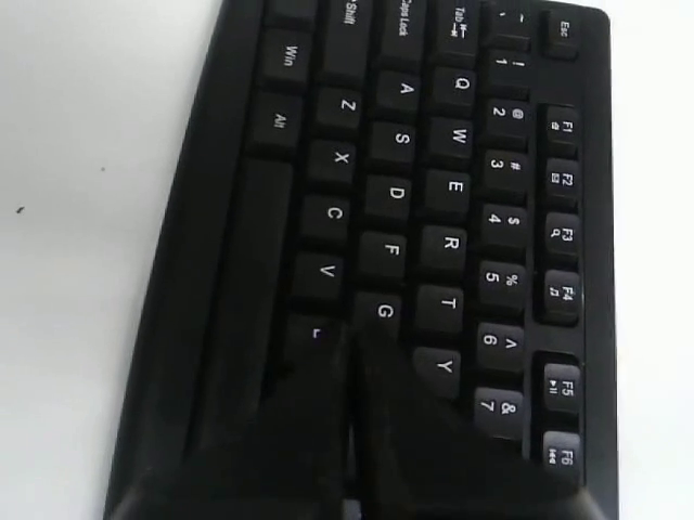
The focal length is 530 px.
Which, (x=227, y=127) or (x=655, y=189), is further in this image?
(x=655, y=189)

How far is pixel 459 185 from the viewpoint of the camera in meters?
0.170

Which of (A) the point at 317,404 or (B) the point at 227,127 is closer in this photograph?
(A) the point at 317,404

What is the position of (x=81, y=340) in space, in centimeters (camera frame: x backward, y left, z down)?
(-16.5, 8.1, 3.1)

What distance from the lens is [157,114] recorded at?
18.5 cm

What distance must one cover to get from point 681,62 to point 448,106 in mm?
110

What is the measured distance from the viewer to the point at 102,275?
0.170 m

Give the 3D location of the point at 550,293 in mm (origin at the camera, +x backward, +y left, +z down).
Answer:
(-164, -62, 17)

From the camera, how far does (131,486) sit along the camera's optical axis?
14.6 cm

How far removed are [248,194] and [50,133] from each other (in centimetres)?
7.3

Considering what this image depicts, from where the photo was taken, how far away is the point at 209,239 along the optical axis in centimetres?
16.3

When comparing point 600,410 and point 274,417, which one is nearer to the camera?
point 274,417

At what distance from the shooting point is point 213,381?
15.1 cm

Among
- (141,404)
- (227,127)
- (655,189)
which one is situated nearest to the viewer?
(141,404)

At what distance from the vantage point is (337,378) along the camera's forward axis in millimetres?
88

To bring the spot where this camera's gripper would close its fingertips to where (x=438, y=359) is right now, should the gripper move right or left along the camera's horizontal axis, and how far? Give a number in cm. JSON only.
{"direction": "right", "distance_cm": 2.5}

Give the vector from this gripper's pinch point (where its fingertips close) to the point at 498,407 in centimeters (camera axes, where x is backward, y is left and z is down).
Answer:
(-3.4, -4.2, 1.5)

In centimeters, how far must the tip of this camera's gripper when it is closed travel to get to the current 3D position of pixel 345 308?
4.1

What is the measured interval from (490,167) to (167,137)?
109 mm

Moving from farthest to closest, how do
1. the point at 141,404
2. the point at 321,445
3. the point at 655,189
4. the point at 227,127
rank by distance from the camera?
the point at 655,189
the point at 227,127
the point at 141,404
the point at 321,445

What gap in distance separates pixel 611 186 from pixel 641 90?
5.8cm

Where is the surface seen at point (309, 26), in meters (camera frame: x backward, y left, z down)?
(-0.181, 0.012, -0.071)

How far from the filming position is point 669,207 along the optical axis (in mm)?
199

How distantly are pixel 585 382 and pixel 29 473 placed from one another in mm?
164

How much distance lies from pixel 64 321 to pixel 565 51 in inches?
7.40

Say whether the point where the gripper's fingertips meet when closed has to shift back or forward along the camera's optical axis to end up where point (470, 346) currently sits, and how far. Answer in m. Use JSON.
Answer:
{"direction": "forward", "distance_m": 0.039}

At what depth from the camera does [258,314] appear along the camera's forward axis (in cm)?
15.5
